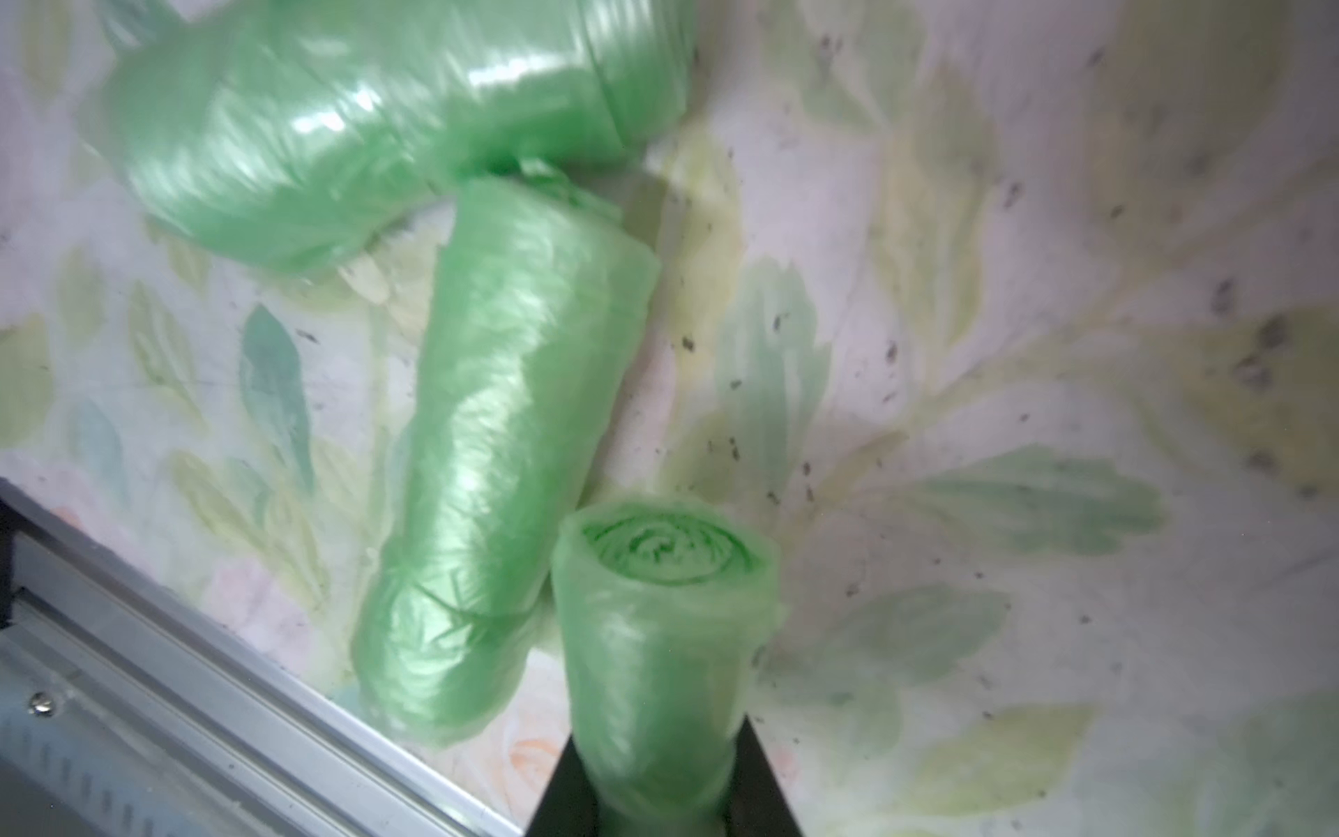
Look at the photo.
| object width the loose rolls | 3.3 cm. |
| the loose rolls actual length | 10.8 cm. |
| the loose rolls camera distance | 8.4 cm. |
